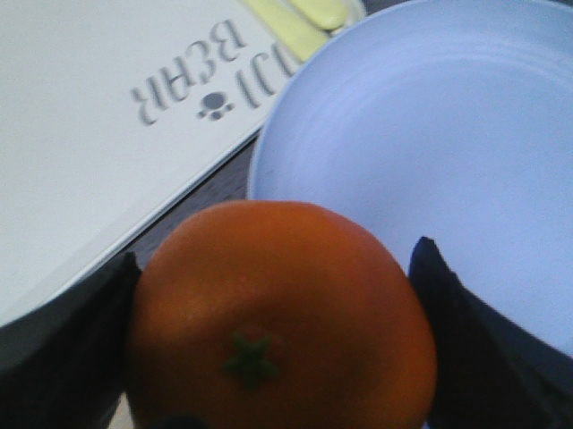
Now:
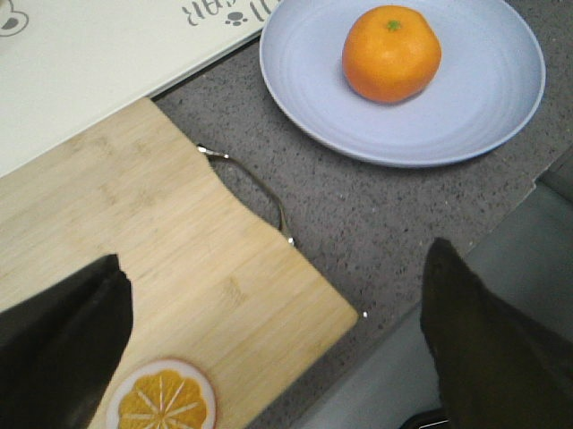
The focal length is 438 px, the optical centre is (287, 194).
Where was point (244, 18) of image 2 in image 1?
[228, 104]
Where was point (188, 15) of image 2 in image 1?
[141, 105]
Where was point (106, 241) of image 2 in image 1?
out of view
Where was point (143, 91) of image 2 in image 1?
[68, 269]
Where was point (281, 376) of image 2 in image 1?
out of view
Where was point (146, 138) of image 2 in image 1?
hidden
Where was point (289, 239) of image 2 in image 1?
out of view
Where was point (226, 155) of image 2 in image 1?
hidden
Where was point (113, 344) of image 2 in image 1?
on the gripper
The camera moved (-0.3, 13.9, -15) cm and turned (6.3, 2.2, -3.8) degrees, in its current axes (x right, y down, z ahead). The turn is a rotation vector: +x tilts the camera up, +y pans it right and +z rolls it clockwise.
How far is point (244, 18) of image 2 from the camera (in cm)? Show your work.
Same point in image 1: (228, 104)
Lens distortion: small
Without the rotation = (228, 104) rotated by (-6.3, -2.2, 3.8) degrees = (216, 149)
Shift in y = 149 − 18 = 131 px
Pixels from centre = 149 − 194 = -45 px
Depth = (focal length × move down − pixels from centre × move ahead) ÷ shift = (438 × 13.9 − (-45) × (-15)) ÷ 131 = (6088.2 − 675) ÷ 131 = 5413.2 ÷ 131 = 41.3 cm
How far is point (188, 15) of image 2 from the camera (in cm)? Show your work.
Same point in image 1: (141, 105)
Lens distortion: small
Without the rotation = (141, 105) rotated by (-6.3, -2.2, 3.8) degrees = (129, 143)
Shift in y = 143 − 15 = 128 px
Pixels from centre = 143 − 194 = -51 px
Depth = (focal length × move down − pixels from centre × move ahead) ÷ shift = (438 × 13.9 − (-51) × (-15)) ÷ 128 = (6088.2 − 765) ÷ 128 = 5323.2 ÷ 128 = 41.6 cm
